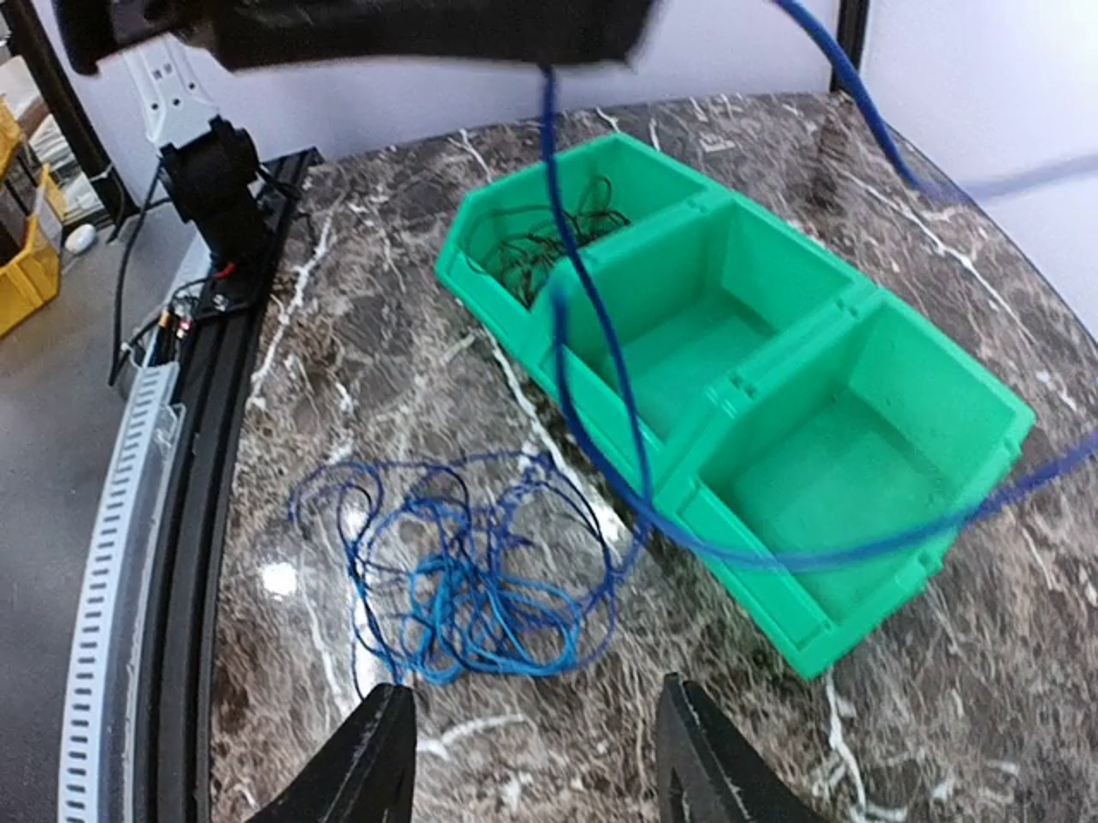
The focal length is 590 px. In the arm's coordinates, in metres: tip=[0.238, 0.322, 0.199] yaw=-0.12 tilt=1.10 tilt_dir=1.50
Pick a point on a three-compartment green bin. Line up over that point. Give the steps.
Three-compartment green bin: at (814, 420)
Going straight down, the gripper lands at: (572, 766)
Gap right in the picture ≈ 0.156 m
Gap up in the picture ≈ 0.185 m
Picture right, in the arm's axes = (cos(yaw), sin(yaw)) = (cos(-0.12), sin(-0.12)) = (0.993, -0.120)
Picture up, in the arm's axes = (-sin(yaw), cos(yaw)) = (0.120, 0.993)
Move = gap right × picture right + gap up × picture up = 0.156 × (0.993, -0.120) + 0.185 × (0.120, 0.993) = (0.177, 0.165) m
Target = tip + move = (0.238, 0.322) + (0.177, 0.165) = (0.415, 0.487) m
Distance to move = √(0.177² + 0.165²) = 0.242 m
Lined up before the move (within 0.02 m)? 0.242 ≥ 0.02, so no
